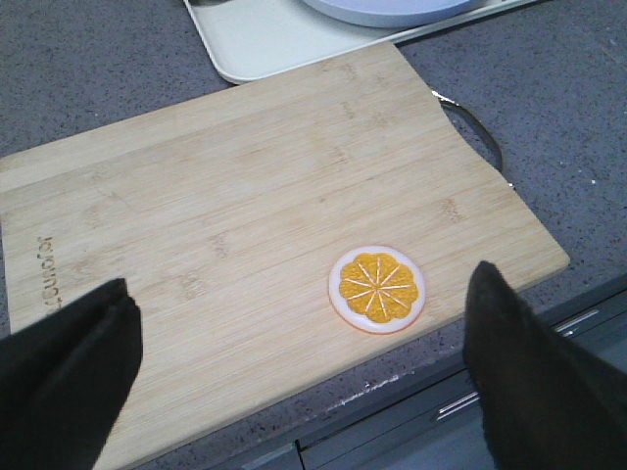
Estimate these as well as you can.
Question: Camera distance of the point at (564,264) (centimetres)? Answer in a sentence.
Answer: The z-distance from the camera to the point at (564,264) is 30.4cm.

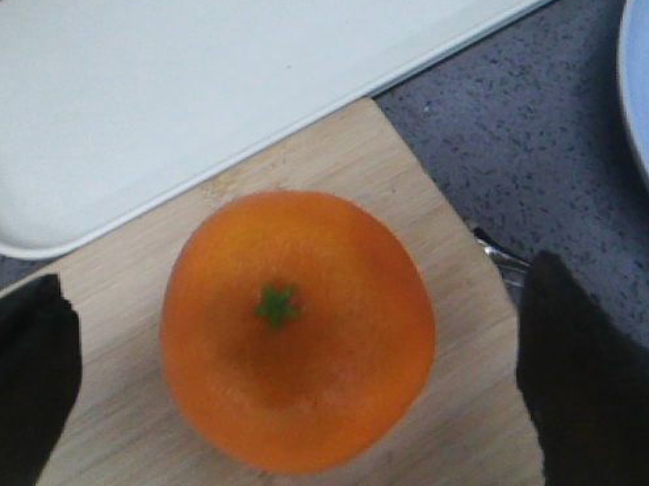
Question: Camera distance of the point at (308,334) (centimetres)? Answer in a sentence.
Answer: The z-distance from the camera to the point at (308,334) is 15.6cm.

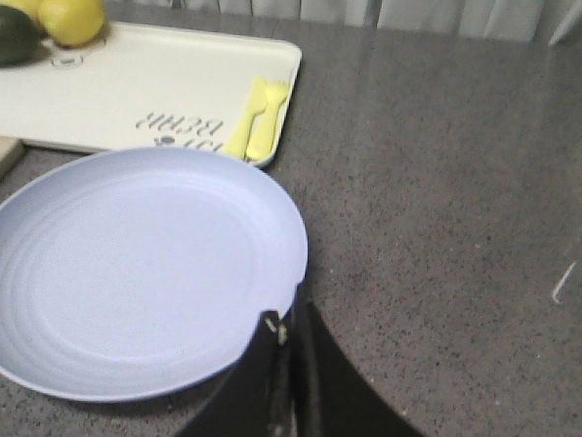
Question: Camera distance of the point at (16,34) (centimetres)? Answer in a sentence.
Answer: The z-distance from the camera to the point at (16,34) is 51.3cm.

